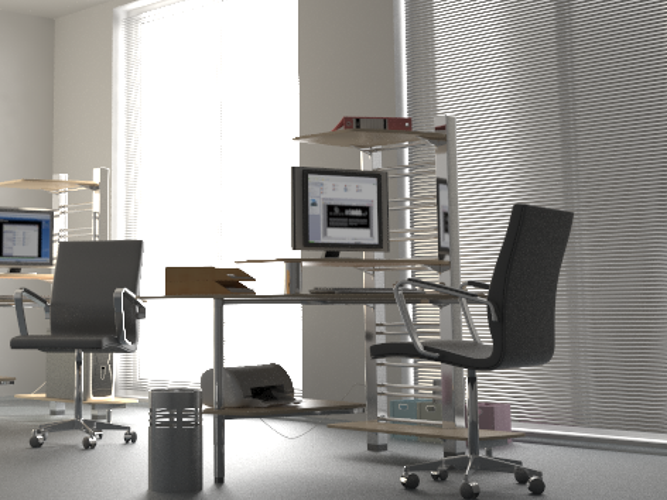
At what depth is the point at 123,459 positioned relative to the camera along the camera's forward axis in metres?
5.71

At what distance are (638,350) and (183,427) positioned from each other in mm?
2505

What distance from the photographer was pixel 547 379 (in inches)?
258

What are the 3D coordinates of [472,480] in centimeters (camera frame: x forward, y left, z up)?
(509, -54, -90)

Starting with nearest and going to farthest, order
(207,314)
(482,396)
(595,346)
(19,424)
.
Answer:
(595,346)
(482,396)
(19,424)
(207,314)

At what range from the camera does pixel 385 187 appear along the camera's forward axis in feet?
19.3

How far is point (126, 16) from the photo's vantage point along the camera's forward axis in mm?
9314

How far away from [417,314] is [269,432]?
106 cm

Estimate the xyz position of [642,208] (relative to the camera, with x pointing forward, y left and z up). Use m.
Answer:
(6.19, -1.48, 0.21)

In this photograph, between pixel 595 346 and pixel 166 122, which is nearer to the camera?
pixel 595 346

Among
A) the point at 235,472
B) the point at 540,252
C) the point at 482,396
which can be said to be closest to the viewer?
the point at 540,252

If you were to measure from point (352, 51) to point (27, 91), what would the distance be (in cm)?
328

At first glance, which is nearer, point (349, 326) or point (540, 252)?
point (540, 252)

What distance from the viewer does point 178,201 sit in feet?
28.5

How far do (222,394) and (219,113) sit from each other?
3898 millimetres

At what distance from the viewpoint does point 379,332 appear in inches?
242

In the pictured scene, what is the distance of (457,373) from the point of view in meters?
5.81

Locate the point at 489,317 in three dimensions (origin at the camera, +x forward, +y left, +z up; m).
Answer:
(4.62, -0.56, -0.24)

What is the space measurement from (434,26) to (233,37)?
1.89 m

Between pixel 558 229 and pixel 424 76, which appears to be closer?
pixel 558 229

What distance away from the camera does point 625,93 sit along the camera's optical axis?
20.5 feet

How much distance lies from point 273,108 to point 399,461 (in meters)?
3.07

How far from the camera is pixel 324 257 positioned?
5680 mm
